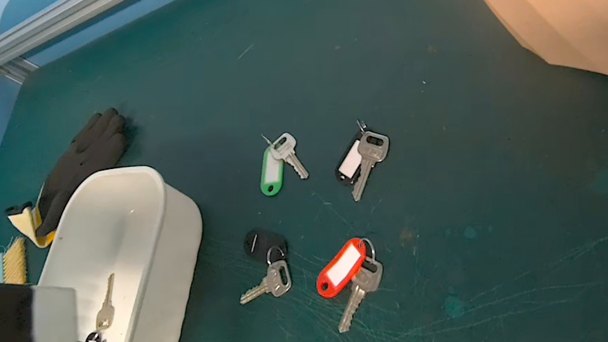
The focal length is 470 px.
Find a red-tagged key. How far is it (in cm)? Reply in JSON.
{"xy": [337, 273], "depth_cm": 35.5}
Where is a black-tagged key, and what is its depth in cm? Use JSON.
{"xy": [268, 247], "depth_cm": 40.5}
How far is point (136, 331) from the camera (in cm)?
38.2
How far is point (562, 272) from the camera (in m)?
0.276
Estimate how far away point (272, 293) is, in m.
0.386
